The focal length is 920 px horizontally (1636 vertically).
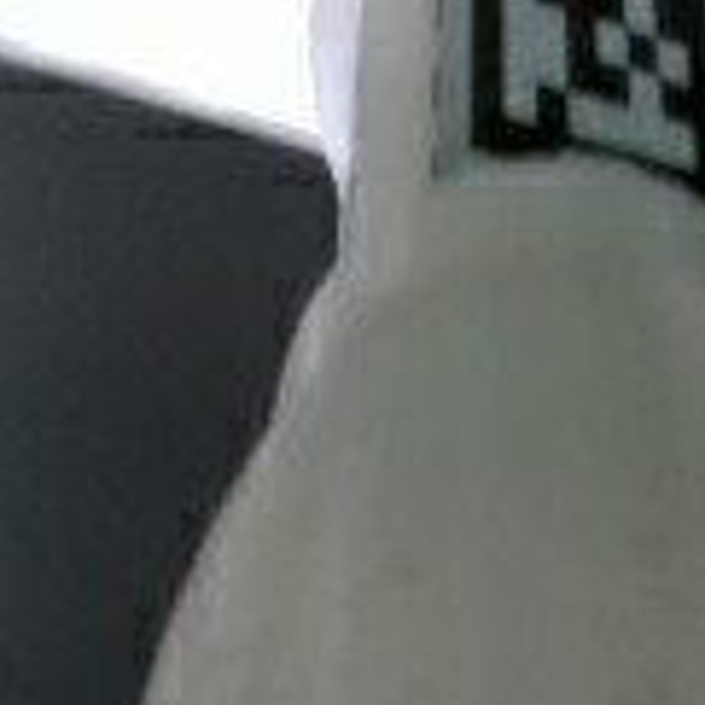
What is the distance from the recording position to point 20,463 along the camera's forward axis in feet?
0.945

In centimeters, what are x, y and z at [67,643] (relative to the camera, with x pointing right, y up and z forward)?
(-9.5, -5.5, 32.6)

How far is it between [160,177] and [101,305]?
0.033 m

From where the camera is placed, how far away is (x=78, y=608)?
317 mm

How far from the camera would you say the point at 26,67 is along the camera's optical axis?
228 millimetres

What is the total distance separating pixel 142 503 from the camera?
0.959 ft

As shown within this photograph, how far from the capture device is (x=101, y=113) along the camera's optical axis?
23.2cm

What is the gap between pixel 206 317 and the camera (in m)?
0.258

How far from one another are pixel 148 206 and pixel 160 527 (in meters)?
0.075

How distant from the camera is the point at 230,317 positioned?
257 mm

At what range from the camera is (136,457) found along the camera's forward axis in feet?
0.931

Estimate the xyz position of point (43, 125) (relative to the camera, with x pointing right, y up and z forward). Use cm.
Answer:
(-7.4, 3.1, 23.5)

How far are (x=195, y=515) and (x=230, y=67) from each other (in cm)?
12.5

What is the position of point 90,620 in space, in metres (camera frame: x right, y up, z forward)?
(-0.086, -0.050, 0.320)

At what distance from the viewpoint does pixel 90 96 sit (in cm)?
23.0
